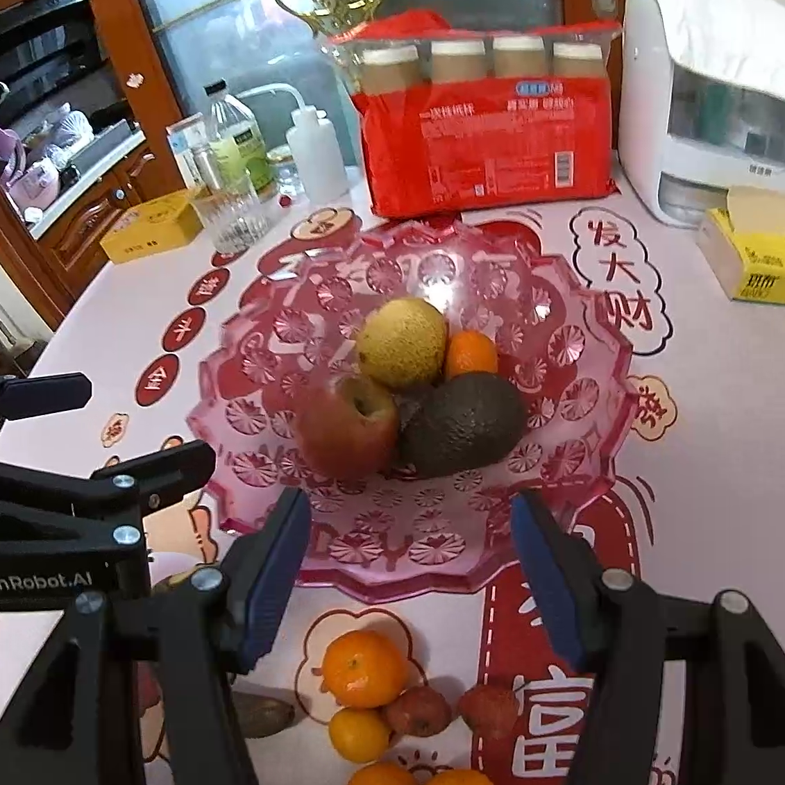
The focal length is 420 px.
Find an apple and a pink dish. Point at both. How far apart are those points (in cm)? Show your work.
Apple: at (347, 428), depth ≈ 23.8 cm
Pink dish: at (576, 456), depth ≈ 21.3 cm
Offset across the image ≈ 12.5 cm
Depth offset = 23.8 - 21.3 = 2.5 cm
Distance = sqrt(offset across the image^2 + depth offset^2) = sqrt(12.5^2 + 2.5^2) = 12.7 cm
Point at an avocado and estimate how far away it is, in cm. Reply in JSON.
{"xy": [461, 425], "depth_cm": 23.4}
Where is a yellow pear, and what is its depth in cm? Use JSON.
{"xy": [402, 341], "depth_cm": 26.0}
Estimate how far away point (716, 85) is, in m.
0.248
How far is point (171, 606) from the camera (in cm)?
6.4
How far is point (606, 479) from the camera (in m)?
0.182
